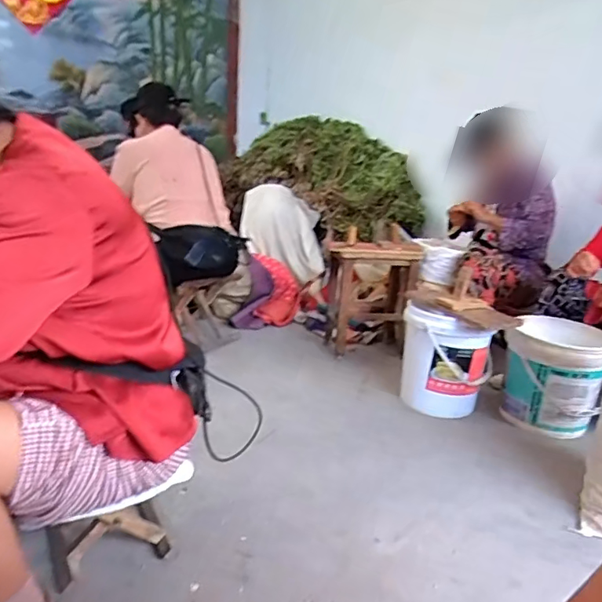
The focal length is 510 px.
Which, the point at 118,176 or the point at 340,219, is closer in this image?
the point at 118,176

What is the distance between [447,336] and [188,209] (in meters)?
1.020

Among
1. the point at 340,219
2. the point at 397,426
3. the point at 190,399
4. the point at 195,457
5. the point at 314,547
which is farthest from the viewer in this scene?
the point at 340,219

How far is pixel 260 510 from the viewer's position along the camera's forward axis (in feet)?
3.627

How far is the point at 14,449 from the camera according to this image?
0.650m

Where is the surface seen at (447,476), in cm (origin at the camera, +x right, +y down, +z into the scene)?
(37.5, 44.9, 126.0)

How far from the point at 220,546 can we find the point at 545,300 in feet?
4.336

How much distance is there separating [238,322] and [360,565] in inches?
55.43

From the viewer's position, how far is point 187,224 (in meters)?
1.830

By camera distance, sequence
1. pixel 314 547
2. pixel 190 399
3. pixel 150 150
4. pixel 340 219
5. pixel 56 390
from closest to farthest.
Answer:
pixel 56 390 → pixel 190 399 → pixel 314 547 → pixel 150 150 → pixel 340 219

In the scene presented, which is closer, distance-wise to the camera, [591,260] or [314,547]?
[314,547]

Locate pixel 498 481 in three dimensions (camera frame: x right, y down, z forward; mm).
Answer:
(505, 461, 1254)

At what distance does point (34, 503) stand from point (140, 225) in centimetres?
42.9

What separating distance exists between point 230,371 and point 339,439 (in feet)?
1.438

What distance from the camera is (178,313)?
199.1 cm

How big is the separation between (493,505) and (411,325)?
1.917 ft

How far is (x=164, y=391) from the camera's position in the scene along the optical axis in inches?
33.09

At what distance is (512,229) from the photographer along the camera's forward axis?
6.264 ft

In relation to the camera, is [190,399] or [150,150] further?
[150,150]

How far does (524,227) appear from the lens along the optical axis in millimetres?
1886

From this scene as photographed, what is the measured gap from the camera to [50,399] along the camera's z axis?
74.7cm

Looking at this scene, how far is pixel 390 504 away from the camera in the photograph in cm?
115.9

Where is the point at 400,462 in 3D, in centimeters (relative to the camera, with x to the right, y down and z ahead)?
(26.5, 42.9, 131.8)
